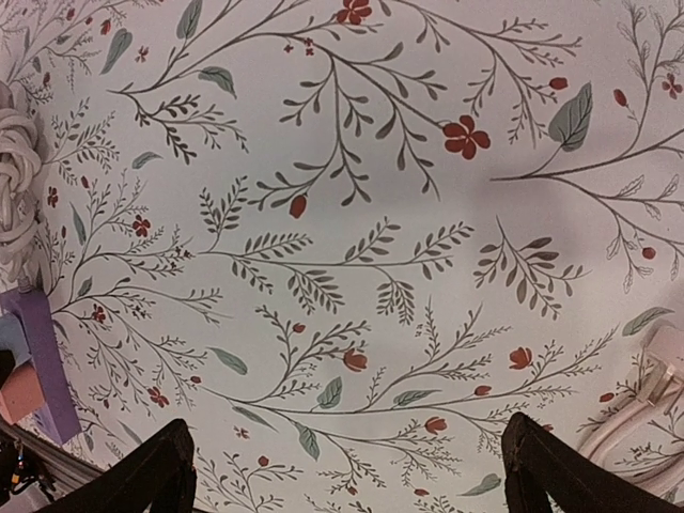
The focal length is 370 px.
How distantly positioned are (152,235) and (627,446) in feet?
1.008

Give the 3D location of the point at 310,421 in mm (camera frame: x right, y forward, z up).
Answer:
(-19, 193, -95)

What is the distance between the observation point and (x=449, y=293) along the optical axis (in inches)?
6.19

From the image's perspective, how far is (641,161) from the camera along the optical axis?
0.121 meters

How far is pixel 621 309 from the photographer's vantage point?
0.137 meters

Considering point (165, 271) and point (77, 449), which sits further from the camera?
point (77, 449)

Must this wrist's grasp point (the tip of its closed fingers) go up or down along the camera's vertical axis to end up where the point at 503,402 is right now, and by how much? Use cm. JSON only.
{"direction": "down", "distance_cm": 2.2}

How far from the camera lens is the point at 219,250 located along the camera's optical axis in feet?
0.596

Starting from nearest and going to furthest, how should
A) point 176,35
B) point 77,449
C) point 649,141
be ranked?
1. point 649,141
2. point 176,35
3. point 77,449

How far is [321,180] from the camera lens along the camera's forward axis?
0.525ft

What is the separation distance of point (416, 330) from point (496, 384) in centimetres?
5.0

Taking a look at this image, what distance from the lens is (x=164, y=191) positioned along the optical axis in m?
0.183

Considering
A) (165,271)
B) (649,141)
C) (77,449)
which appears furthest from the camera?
(77,449)

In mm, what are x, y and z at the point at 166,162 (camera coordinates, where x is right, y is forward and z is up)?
(-97, 179, 50)

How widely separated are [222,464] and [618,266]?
0.273 meters

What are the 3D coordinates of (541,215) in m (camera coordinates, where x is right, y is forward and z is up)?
(0.084, 0.140, 0.017)

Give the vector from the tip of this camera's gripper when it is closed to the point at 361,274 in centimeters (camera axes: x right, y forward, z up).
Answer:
(0.7, 7.2, 4.4)

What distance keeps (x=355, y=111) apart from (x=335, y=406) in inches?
5.85

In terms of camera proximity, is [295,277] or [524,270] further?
[295,277]

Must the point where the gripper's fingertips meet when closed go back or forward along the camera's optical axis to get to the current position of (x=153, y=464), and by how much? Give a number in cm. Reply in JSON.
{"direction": "back", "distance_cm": 2.3}

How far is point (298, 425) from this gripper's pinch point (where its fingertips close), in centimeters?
11.6

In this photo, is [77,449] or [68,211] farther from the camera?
[77,449]

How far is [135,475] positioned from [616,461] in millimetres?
241

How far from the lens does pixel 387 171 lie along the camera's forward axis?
0.499 ft

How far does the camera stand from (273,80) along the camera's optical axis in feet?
0.508

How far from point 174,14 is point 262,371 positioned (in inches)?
8.17

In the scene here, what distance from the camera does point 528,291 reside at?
0.148 metres
